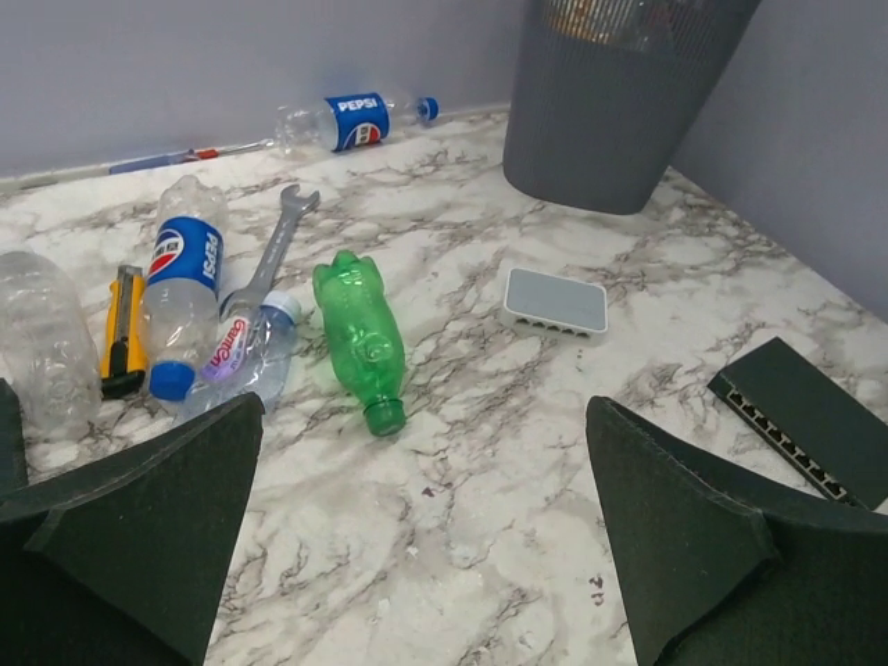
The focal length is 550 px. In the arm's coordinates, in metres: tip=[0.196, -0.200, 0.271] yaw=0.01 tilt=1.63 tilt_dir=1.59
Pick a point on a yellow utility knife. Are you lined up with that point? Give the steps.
Yellow utility knife: pixel (125, 364)
Spot straight below the gripper: (377, 653)
Error right in the picture ≈ -0.215 m
Error up in the picture ≈ 0.189 m
Picture right, in the arm's axes = (cos(yaw), sin(yaw)) = (cos(0.01), sin(0.01)) = (1.000, 0.010)
Picture up, in the arm's axes = (-sin(yaw), cos(yaw)) = (-0.010, 1.000)
Move = error right × picture right + error up × picture up = -0.215 × (1.000, 0.010) + 0.189 × (-0.010, 1.000) = (-0.217, 0.187) m
Goal = tip + move = (0.196, -0.200) + (-0.217, 0.187) = (-0.021, -0.013) m
Length of the move = √((-0.217)² + 0.187²) = 0.286 m
Lined up (within 0.02 m)? 0.286 ≥ 0.02, so no
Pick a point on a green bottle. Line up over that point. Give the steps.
Green bottle: pixel (365, 343)
Spot straight below the gripper: (377, 653)
Error right in the picture ≈ -0.030 m
Error up in the picture ≈ 0.207 m
Picture right, in the arm's axes = (cos(yaw), sin(yaw)) = (cos(0.01), sin(0.01)) = (1.000, 0.010)
Picture up, in the arm's axes = (-sin(yaw), cos(yaw)) = (-0.010, 1.000)
Move = error right × picture right + error up × picture up = -0.030 × (1.000, 0.010) + 0.207 × (-0.010, 1.000) = (-0.032, 0.207) m
Goal = tip + move = (0.196, -0.200) + (-0.032, 0.207) = (0.164, 0.007) m
Length of the move = √((-0.032)² + 0.207²) = 0.209 m
Lined up to begin with (within 0.02 m)? 0.209 ≥ 0.02, so no
